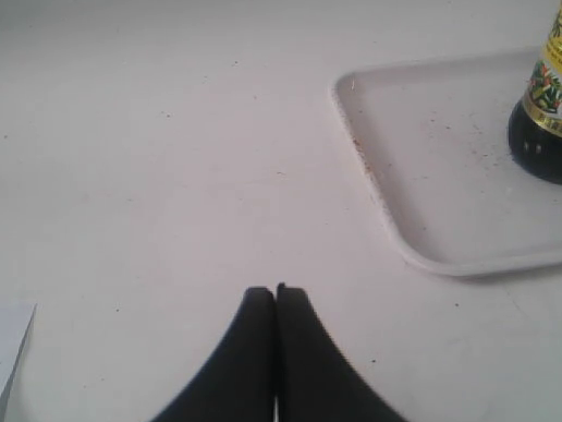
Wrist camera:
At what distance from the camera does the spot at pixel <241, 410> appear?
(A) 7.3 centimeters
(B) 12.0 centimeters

A

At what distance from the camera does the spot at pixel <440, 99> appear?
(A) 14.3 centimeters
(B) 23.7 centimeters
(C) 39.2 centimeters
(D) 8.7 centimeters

C

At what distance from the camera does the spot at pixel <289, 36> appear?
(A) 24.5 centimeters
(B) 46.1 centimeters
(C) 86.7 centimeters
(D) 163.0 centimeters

B

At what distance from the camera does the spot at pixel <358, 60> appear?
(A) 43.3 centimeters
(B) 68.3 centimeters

A

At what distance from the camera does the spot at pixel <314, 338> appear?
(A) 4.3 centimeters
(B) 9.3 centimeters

B

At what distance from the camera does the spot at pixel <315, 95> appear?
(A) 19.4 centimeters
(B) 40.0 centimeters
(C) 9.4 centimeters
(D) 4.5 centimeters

B

